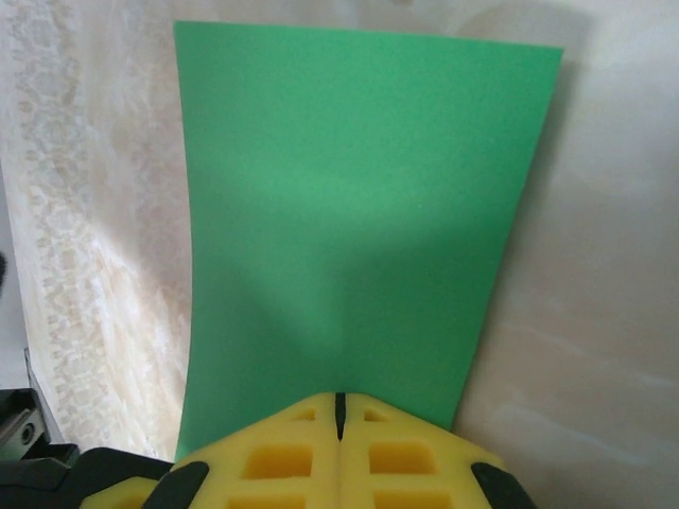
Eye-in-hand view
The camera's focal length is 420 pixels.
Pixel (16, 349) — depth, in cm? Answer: Its depth is about 58.1 cm.
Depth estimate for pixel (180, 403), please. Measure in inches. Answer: I'd say 7.2 in.
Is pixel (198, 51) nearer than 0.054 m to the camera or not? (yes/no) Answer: No
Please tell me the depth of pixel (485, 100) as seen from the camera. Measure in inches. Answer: Somewhere near 2.5 in.
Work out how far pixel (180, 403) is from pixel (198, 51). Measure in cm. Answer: They're about 14.3 cm apart.
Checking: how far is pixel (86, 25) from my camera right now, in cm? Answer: 19.6 cm.
